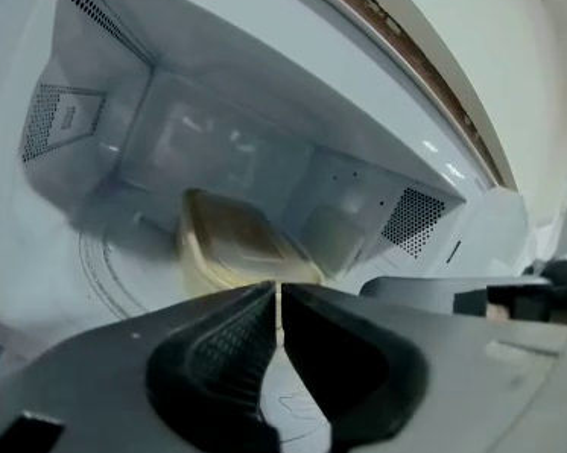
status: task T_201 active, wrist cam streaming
Along the viewing direction, how far away is the surface at 167,215, in cm?
Answer:
27.6
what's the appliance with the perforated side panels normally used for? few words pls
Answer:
heating up food
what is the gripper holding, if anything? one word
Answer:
nothing
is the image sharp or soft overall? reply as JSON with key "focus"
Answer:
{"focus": "soft"}
Order the surface at 224,137 and the surface at 253,17 by distance to the camera: which is closest?
Answer:
surface at 253,17
I need to know which is nearer the camera, the surface at 125,233 or the turntable seen at 108,265.
Answer:
turntable seen at 108,265
At what distance from the camera does the surface at 300,152 appear, in cm?
Answer:
36.7
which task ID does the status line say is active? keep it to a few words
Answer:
task T_201
